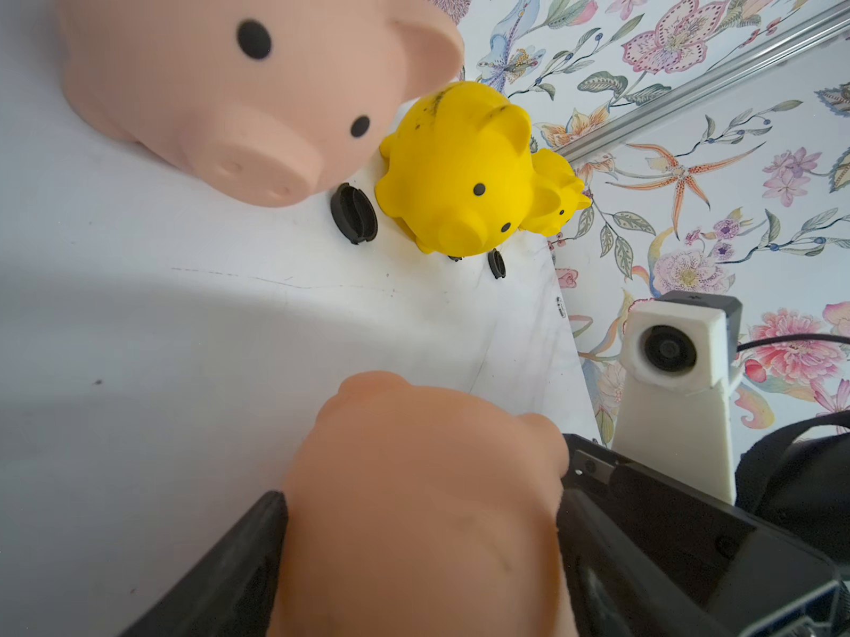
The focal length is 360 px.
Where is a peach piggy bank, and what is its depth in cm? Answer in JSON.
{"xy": [260, 91], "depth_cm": 9.1}
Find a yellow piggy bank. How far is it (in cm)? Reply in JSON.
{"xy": [459, 189], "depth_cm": 21.5}
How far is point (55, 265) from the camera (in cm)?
10.3
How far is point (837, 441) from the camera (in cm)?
18.2
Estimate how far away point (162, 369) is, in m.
0.118
